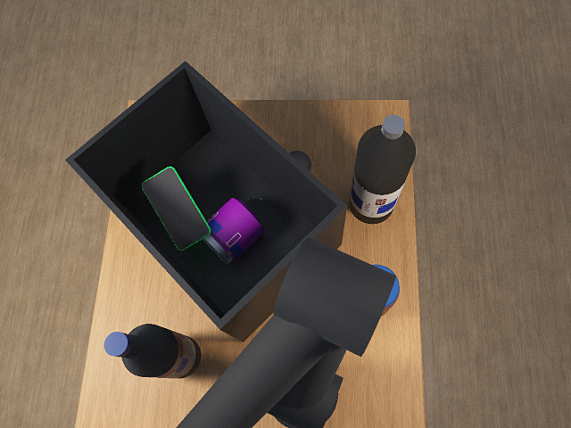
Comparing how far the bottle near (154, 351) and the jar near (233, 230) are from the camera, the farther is the jar.
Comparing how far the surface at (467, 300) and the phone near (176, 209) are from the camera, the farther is the surface at (467, 300).
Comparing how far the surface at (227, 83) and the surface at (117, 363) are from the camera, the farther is the surface at (227, 83).
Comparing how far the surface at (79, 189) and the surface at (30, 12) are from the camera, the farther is the surface at (30, 12).
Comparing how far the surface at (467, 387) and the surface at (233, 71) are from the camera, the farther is the surface at (233, 71).
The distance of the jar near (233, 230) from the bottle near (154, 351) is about 0.27 metres.
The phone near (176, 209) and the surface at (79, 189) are 1.04 metres apart.
